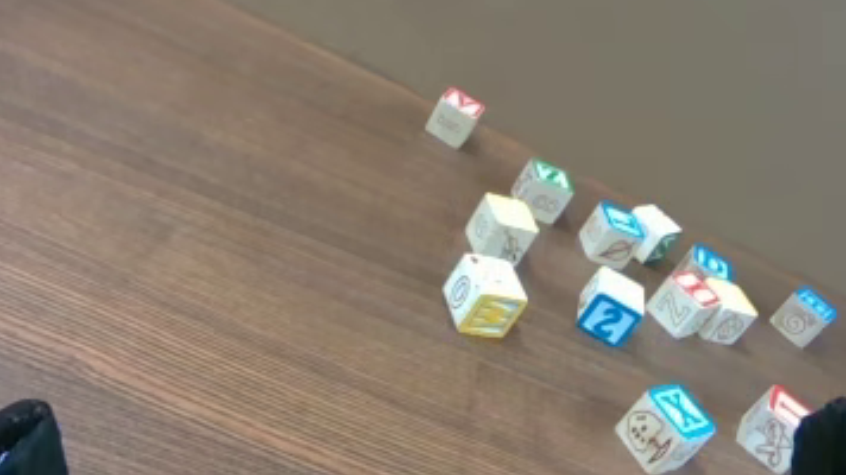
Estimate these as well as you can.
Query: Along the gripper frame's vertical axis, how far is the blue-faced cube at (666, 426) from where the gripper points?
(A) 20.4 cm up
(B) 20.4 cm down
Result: B
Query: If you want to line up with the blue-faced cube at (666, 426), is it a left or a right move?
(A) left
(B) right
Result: B
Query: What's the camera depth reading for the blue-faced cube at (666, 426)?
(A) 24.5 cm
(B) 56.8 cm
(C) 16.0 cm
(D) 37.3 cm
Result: D
